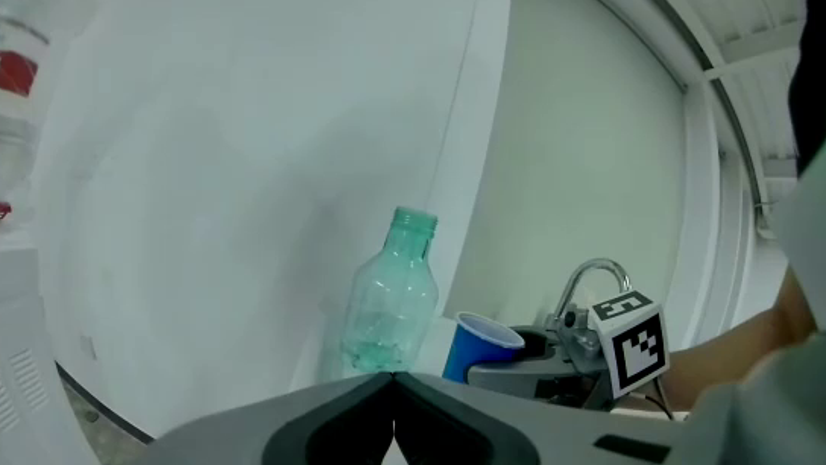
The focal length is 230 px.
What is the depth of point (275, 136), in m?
0.392
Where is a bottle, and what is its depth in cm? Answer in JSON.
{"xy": [395, 291], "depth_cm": 29.7}
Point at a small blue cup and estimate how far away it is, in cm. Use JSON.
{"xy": [483, 339], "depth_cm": 19.1}
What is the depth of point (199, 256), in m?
0.415
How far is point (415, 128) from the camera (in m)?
0.411
